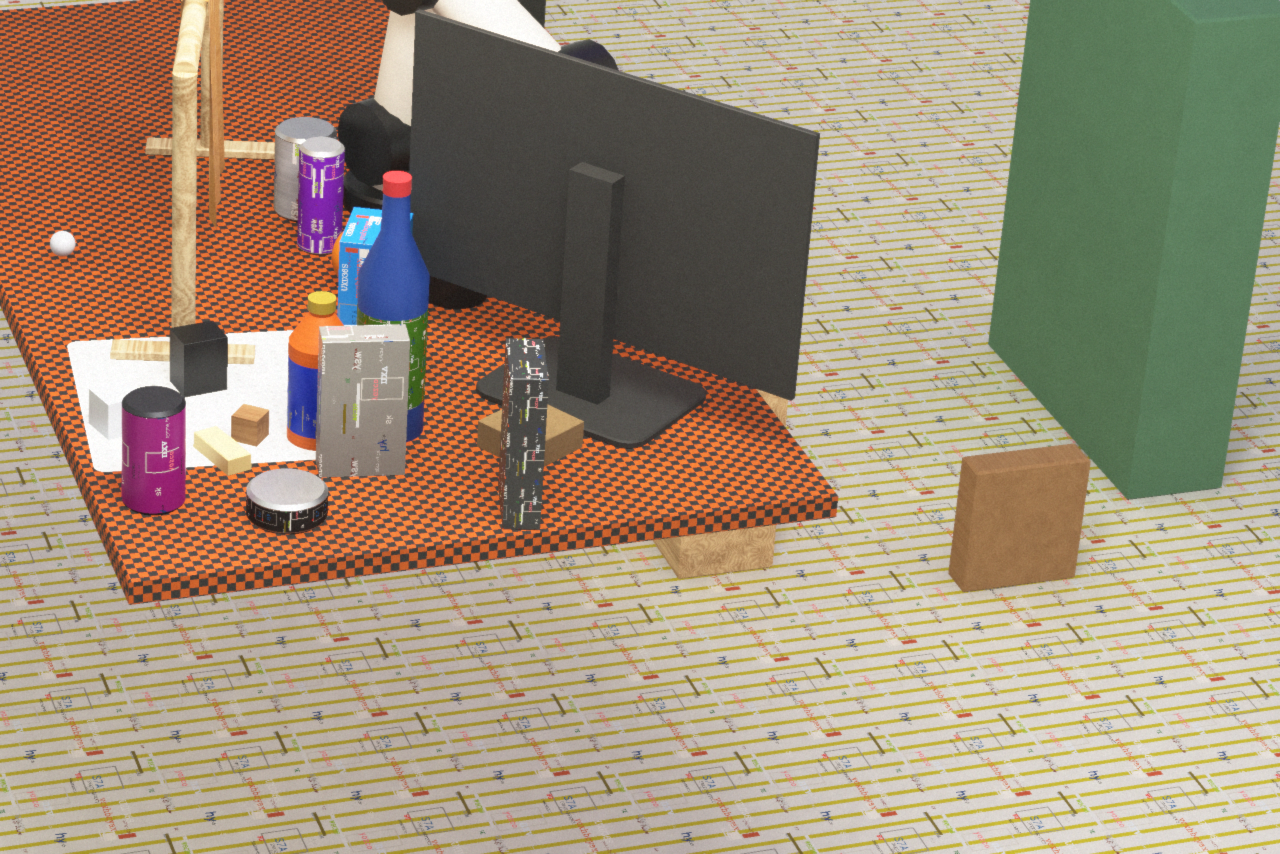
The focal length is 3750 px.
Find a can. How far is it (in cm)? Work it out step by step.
Position in the image: (287, 501)
Edges: (246, 501), (327, 501)
Size in the image = 327 - 246 = 81 px
True size ≈ 8.3 cm
Distance = focal length * true size / size in the image = 3750 * 8.3 / 81 = 384.3 cm
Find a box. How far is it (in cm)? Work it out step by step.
Position in the image: (362, 400)
Edges: (317, 399), (407, 402)
Size in the image = sqrt((407 - 317)^2 + (402 - 399)^2) = 90 px
True size ≈ 9.5 cm
Distance = focal length * true size / size in the image = 3750 * 9.5 / 90 = 395.8 cm
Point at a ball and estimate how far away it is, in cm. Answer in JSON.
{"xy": [62, 243], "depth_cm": 438.2}
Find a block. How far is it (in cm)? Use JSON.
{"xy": [222, 450], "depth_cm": 397.9}
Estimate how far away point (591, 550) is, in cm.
551.5
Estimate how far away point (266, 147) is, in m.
4.67
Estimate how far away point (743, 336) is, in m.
4.03
